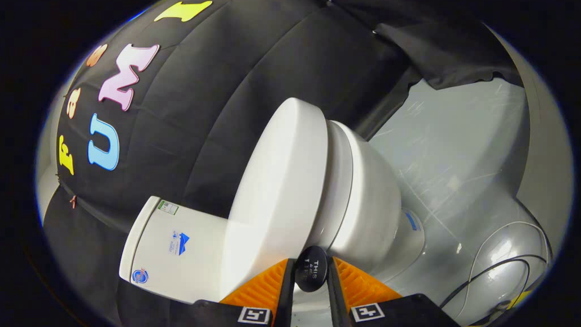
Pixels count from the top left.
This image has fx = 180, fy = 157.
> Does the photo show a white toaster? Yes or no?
no
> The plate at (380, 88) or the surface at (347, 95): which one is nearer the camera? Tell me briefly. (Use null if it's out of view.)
null
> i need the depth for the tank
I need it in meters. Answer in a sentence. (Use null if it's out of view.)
Relative to the camera, the tank sits at a depth of 0.359 metres.
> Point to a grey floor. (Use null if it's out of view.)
(450, 143)
